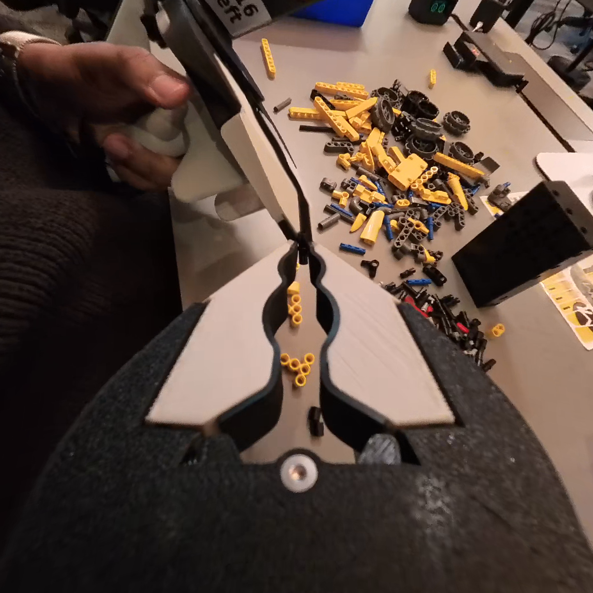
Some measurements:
For the spot at pixel x=54, y=141 versus the spot at pixel x=53, y=390, the deeper object is the spot at pixel x=54, y=141.
Compared with the spot at pixel x=232, y=339, the spot at pixel x=549, y=311 is farther from the lens by 21.8 cm.
The z-distance from the camera to the spot at pixel x=160, y=454 is 6.2 cm.
Along the camera's viewing axis, the spot at pixel x=543, y=197 is 21.4 cm out.
Measured from the camera, the spot at pixel x=428, y=82 is 45.2 cm away.
